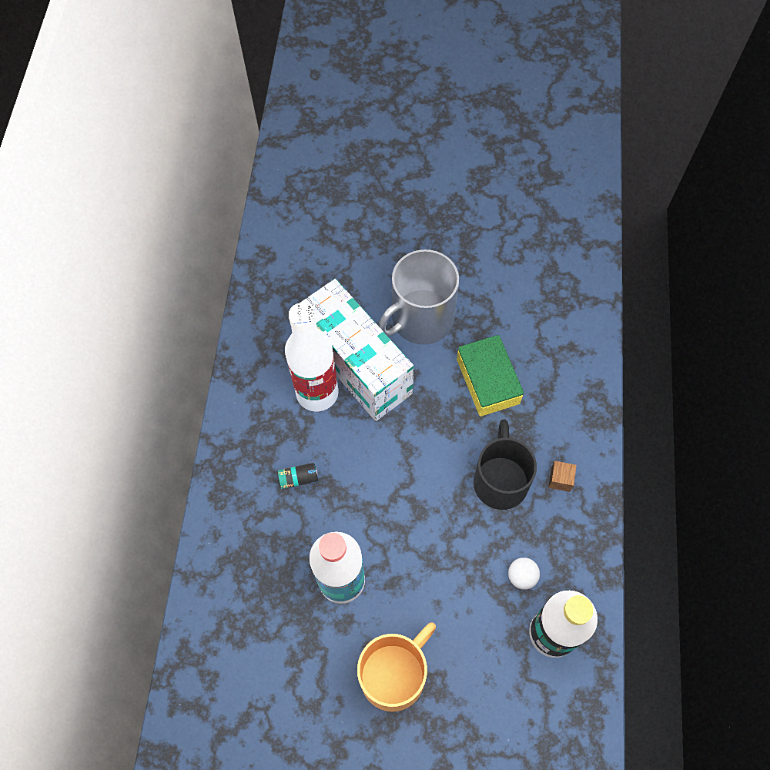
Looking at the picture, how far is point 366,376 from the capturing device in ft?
3.799

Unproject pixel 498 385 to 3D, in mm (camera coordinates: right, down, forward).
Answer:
(155, 1, 1215)

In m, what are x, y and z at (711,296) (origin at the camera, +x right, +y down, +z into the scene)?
(0.668, -0.180, 1.821)

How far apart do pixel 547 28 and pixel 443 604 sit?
3.252 ft

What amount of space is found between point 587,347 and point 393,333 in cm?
27.9

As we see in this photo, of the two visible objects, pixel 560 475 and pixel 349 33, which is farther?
pixel 349 33

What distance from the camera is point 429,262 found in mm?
1243

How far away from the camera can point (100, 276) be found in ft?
4.008

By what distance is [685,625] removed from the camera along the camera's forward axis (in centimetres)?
180.1

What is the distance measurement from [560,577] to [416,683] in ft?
0.748

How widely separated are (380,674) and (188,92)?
40.63 inches

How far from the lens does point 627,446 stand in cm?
200.1

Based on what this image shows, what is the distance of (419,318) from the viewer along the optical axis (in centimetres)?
121.2

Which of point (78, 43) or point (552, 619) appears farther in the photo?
point (78, 43)

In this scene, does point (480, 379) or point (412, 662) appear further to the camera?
point (480, 379)

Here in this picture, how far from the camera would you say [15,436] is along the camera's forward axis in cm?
101.0

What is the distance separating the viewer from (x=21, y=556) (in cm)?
105.3
